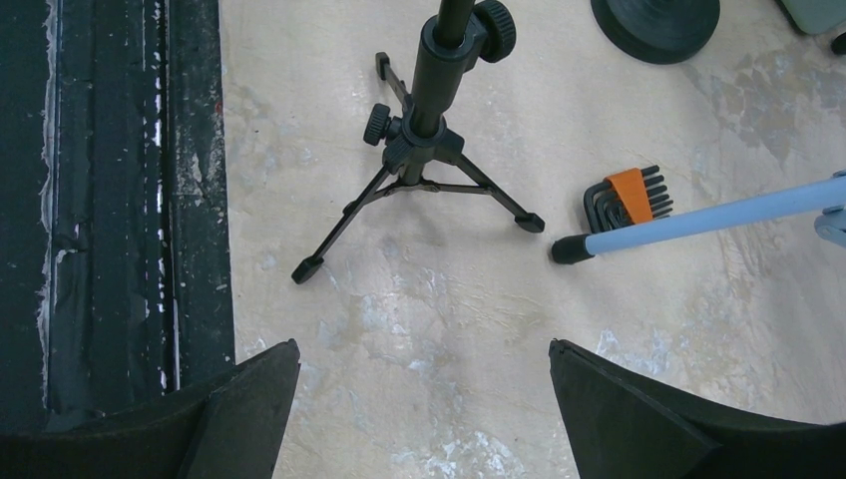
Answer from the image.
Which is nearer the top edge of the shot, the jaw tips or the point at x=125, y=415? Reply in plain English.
The jaw tips are closer to the top edge than the point at x=125, y=415.
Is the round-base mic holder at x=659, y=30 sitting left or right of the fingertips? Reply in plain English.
Horizontally, the round-base mic holder at x=659, y=30 is offset from the gripper to the right.
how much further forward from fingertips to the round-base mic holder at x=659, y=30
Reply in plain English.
Moving straight along its axis, the tool tip reaches the level of the round-base mic holder at x=659, y=30 after 11.1 inches.
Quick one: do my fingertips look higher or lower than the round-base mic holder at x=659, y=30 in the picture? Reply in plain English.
In the picture, the fingertips appear lower than the round-base mic holder at x=659, y=30.
